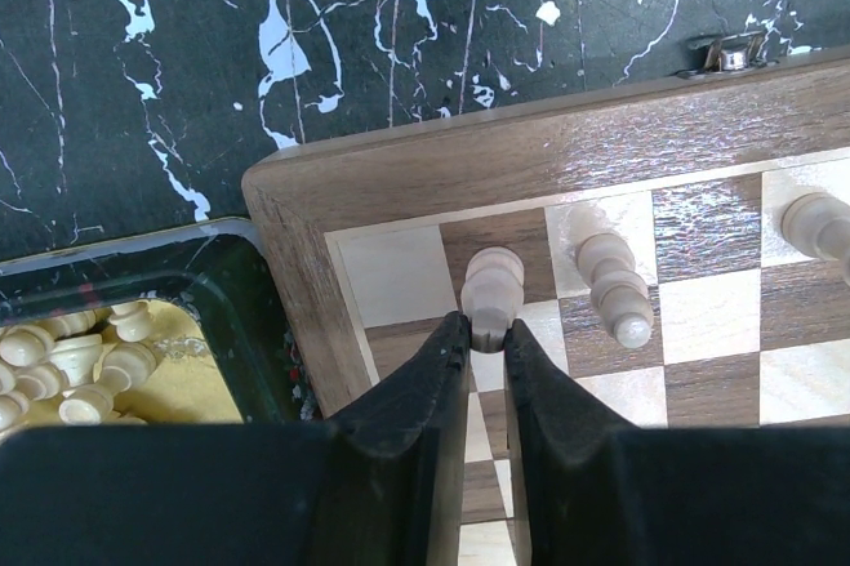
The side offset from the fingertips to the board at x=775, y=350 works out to 4in right.
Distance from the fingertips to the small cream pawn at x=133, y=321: 5in.
